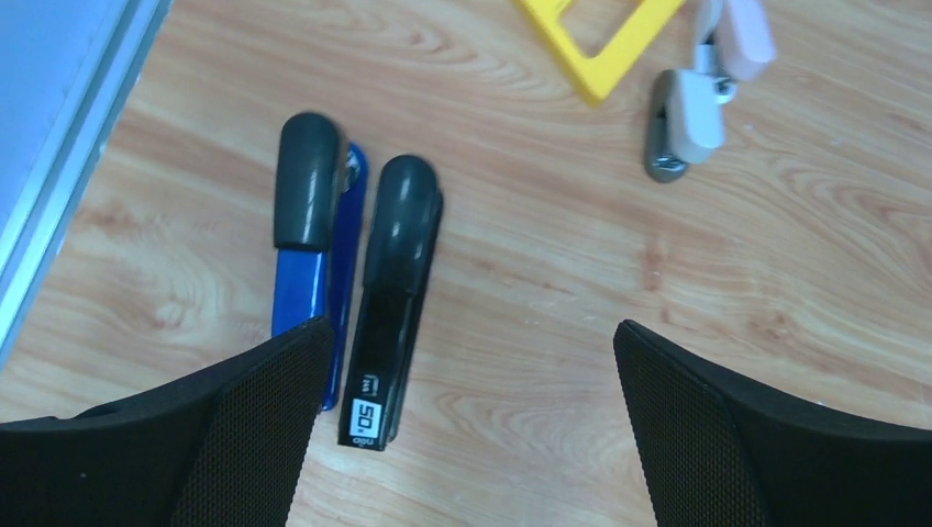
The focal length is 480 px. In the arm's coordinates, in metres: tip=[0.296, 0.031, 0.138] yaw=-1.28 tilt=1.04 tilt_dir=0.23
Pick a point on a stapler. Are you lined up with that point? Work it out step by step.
Stapler: pixel (409, 198)
Spot straight below the gripper: (448, 334)
Gap right in the image ≈ -0.023 m
Gap up in the image ≈ 0.058 m
Image right, in the arm's axes = (cos(yaw), sin(yaw)) = (cos(-1.28), sin(-1.28)) = (0.287, -0.958)
Image up, in the arm's axes = (-sin(yaw), cos(yaw)) = (0.958, 0.287)
Move = gap right * image right + gap up * image up = -0.023 * (0.287, -0.958) + 0.058 * (0.958, 0.287) = (0.049, 0.039) m
Goal = tip + move = (0.296, 0.031) + (0.049, 0.039) = (0.345, 0.070) m
Length of the move = sqrt(0.049^2 + 0.039^2) = 0.063 m
Lined up (within 0.02 m)? 0.063 >= 0.02, so no
